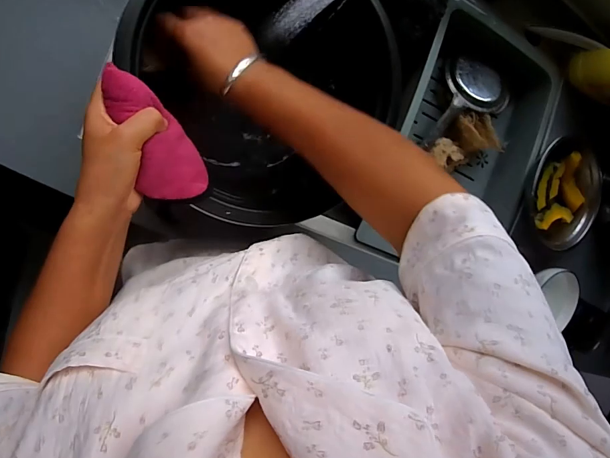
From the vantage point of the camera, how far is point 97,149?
29.6cm

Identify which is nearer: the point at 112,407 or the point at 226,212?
the point at 112,407

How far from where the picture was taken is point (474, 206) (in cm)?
27.8

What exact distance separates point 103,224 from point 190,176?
8.6cm

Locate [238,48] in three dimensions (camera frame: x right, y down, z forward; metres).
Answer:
(-0.062, -0.177, 0.377)

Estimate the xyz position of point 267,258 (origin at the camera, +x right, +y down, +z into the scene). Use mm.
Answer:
(-31, 25, 348)

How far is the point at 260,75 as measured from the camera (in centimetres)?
37.0

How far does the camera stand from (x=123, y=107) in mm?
306

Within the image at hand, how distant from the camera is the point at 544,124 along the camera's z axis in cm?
58.2

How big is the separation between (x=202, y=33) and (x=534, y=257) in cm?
58.8

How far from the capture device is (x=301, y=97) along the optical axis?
354 mm

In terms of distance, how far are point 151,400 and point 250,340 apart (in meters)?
0.069

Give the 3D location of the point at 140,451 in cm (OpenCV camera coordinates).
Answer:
(-6.3, 9.5, 14.4)

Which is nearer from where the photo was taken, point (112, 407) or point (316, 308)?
point (112, 407)

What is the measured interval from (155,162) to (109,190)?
45mm

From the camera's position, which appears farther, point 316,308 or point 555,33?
point 555,33

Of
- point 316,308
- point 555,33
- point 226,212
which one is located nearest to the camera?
point 316,308

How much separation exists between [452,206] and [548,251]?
43.1cm

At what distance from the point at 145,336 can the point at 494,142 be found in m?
0.587

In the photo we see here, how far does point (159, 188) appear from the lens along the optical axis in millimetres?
331

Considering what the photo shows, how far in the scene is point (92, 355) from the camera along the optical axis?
8.01 inches

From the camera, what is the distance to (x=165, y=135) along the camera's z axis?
13.21 inches

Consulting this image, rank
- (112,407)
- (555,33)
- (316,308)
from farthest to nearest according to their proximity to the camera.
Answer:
1. (555,33)
2. (316,308)
3. (112,407)
